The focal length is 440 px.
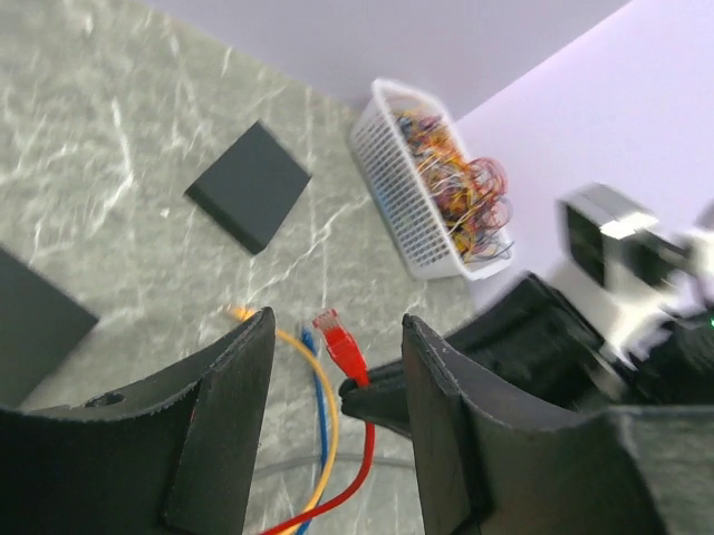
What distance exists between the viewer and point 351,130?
72.7 cm

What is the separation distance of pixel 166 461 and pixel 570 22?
0.911m

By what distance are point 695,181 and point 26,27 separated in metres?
0.868

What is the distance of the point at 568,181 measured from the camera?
78.2cm

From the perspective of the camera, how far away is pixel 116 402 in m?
0.072

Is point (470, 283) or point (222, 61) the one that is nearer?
point (222, 61)

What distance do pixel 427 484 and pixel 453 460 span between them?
0.101 ft

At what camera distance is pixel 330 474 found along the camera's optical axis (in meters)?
0.445

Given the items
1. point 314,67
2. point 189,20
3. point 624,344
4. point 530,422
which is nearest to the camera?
point 530,422

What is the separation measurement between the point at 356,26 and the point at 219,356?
2.161 feet

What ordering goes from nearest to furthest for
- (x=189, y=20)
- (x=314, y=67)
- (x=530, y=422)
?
(x=530, y=422) < (x=189, y=20) < (x=314, y=67)

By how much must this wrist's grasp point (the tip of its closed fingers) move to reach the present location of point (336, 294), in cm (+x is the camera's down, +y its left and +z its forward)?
(1.4, 1.9, 41.7)

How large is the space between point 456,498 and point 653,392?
20.9 cm

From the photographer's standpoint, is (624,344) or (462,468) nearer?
(462,468)

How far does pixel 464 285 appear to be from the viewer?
85.1 cm

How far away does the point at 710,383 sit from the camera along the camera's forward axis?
214mm

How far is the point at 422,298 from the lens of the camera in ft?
2.349

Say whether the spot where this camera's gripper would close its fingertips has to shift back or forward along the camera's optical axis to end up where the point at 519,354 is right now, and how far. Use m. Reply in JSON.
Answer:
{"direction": "forward", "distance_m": 0.063}

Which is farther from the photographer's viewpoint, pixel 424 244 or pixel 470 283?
pixel 470 283

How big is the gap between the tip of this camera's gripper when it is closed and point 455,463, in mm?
81

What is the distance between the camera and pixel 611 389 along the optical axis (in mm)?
196

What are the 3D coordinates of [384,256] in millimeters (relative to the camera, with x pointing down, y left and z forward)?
(-21, -45, 684)

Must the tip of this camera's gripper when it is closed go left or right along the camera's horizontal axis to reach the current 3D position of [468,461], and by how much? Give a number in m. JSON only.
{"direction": "right", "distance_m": 0.023}

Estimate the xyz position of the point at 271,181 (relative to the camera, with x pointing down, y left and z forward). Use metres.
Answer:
(-0.107, 0.100, 0.523)

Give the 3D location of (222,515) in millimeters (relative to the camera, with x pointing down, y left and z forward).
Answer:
(54, 29, 95)

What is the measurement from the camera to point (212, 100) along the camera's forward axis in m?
0.540

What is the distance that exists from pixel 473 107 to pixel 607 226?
789 mm
